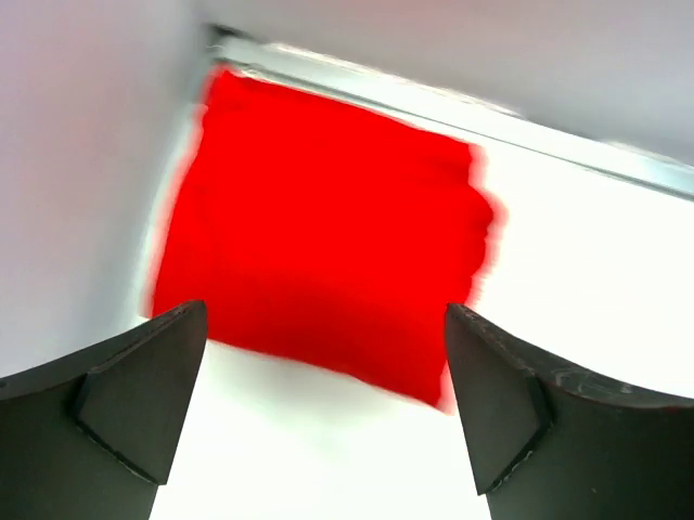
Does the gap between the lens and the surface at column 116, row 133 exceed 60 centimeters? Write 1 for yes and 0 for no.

0

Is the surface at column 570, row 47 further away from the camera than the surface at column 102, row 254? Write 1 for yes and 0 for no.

0

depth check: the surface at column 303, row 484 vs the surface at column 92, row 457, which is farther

The surface at column 303, row 484 is further away.

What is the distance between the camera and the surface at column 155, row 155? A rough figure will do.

Approximately 37 centimeters.

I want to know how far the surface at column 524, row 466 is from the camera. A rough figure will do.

I'd say 8 centimeters.

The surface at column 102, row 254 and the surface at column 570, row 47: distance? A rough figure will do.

Around 38 centimeters, point to point.

